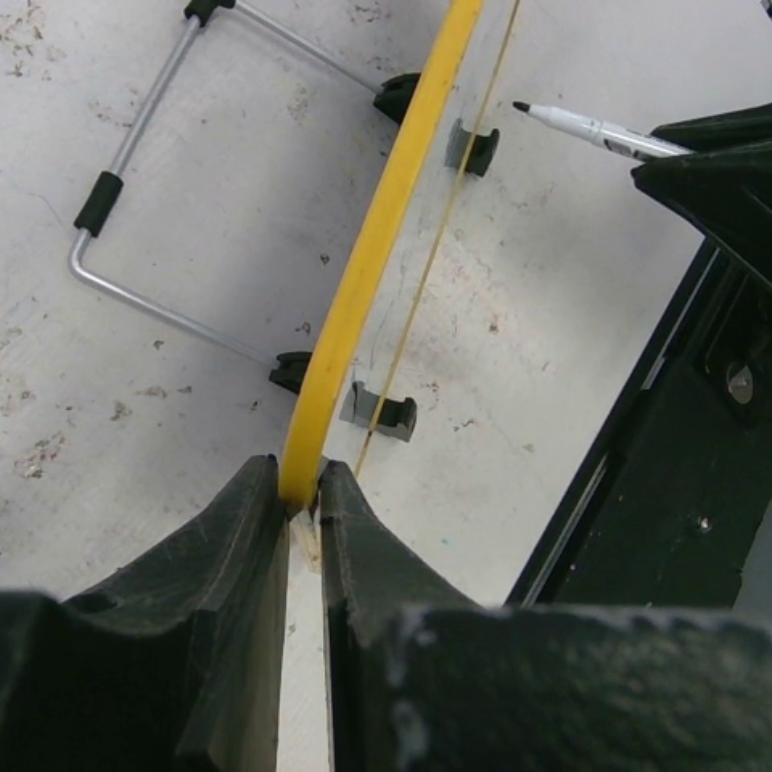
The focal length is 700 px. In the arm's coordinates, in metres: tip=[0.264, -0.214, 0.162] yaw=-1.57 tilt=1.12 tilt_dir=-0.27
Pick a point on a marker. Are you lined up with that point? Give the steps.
Marker: at (615, 137)
Spot straight below the gripper: (131, 487)
Offset right in the picture ~ 0.158 m
Offset up in the picture ~ 0.141 m
Picture right, in the arm's axes = (cos(yaw), sin(yaw)) = (cos(-1.57), sin(-1.57)) = (0.001, -1.000)
Picture up, in the arm's axes = (-sin(yaw), cos(yaw)) = (1.000, 0.001)
Move = offset right * picture right + offset up * picture up = 0.158 * (0.001, -1.000) + 0.141 * (1.000, 0.001) = (0.141, -0.158) m
New position = tip + move = (0.264, -0.214) + (0.141, -0.158) = (0.405, -0.372) m
Length of the move = sqrt(0.141**2 + (-0.158)**2) = 0.212 m
Lined up (within 0.02 m)? 0.212 >= 0.02, so no
